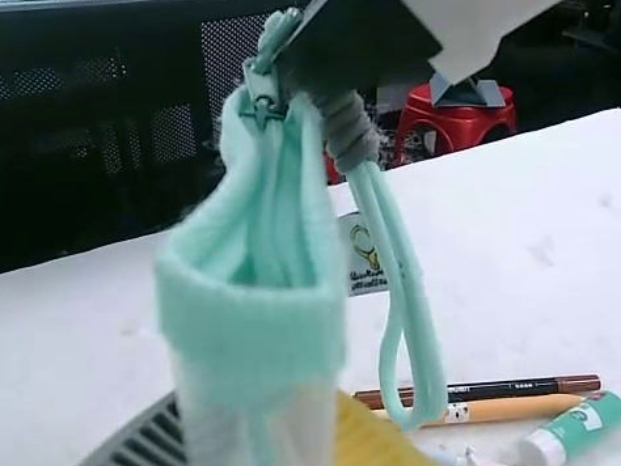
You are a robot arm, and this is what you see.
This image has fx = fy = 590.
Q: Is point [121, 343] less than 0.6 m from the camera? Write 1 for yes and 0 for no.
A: 1
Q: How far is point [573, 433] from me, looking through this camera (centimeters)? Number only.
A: 31.4
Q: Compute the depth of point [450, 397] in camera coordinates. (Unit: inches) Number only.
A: 13.5
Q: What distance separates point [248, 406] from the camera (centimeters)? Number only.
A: 11.4
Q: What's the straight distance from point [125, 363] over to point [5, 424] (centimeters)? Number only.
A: 7.8
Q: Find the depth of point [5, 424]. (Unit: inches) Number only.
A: 13.8
